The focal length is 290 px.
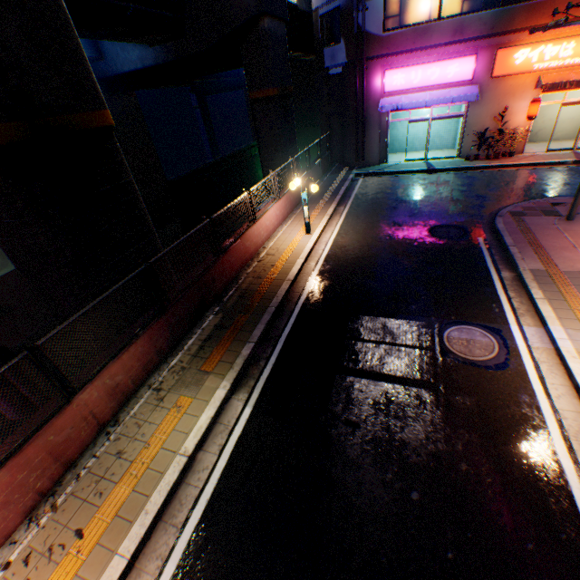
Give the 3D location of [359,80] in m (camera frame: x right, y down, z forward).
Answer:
(4.11, -12.42, 17.17)

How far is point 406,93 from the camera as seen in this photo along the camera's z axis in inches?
679

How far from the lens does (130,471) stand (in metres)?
4.89

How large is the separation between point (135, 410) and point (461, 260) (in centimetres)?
974

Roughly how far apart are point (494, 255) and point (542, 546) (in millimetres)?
7690

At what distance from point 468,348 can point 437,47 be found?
1717cm

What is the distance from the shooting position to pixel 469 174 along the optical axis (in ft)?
52.4

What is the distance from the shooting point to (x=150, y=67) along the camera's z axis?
52.2ft

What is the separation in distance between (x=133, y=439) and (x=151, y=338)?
2.06m

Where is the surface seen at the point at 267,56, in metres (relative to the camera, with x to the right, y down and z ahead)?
(-1.09, -11.44, 14.21)

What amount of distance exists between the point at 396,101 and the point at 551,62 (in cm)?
722

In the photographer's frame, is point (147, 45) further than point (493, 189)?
Yes

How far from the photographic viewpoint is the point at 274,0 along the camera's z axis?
13.9 metres

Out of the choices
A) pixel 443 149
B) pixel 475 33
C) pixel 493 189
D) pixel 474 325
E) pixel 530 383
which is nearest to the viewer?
pixel 530 383

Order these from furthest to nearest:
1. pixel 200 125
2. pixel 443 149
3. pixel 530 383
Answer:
1. pixel 200 125
2. pixel 443 149
3. pixel 530 383

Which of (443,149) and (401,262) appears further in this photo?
(443,149)

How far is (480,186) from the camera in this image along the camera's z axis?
14250mm

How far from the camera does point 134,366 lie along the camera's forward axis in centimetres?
614

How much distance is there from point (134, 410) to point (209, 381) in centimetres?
155

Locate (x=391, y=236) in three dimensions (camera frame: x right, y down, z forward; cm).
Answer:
(390, -203, 1110)

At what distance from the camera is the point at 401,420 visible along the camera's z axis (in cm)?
520

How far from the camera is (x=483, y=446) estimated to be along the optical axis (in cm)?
466

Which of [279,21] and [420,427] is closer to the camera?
[420,427]
